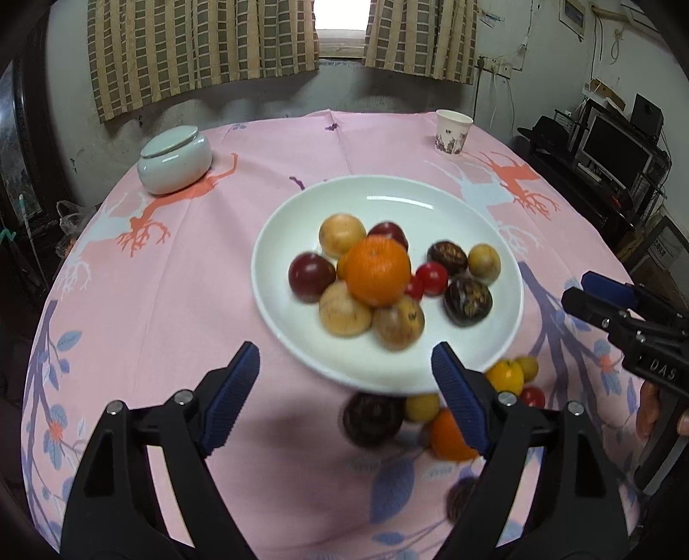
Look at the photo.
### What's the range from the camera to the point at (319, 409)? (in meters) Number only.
0.174

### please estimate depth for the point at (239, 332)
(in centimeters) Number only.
21.0

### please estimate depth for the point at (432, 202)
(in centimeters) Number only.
30.4

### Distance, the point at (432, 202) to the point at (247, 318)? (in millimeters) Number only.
246

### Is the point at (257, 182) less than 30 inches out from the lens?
Yes.

